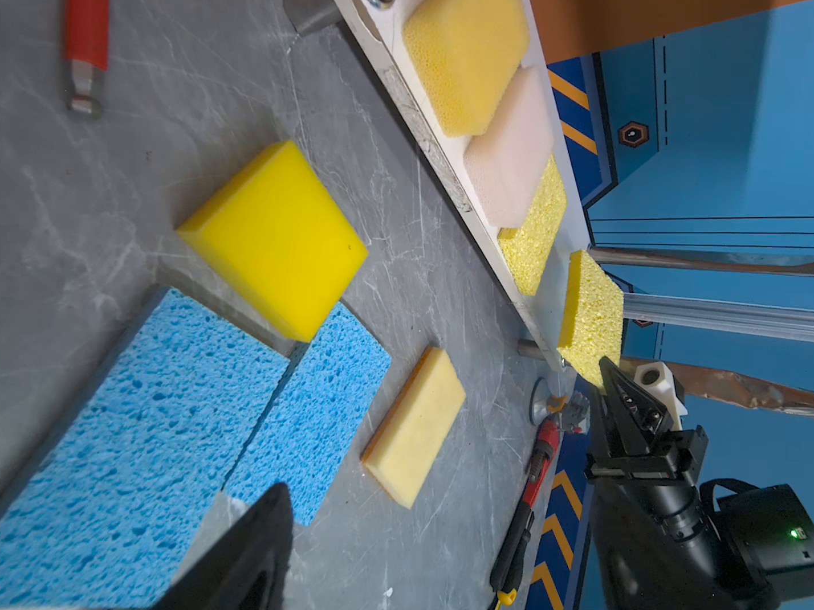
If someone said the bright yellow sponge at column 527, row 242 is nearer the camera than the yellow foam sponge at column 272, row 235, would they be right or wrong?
Wrong
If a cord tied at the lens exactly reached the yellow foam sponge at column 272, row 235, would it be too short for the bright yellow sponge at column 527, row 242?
Yes
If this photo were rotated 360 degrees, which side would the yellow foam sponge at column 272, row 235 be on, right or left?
Left
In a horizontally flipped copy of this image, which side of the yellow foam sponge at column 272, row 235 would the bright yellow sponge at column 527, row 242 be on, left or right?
Left
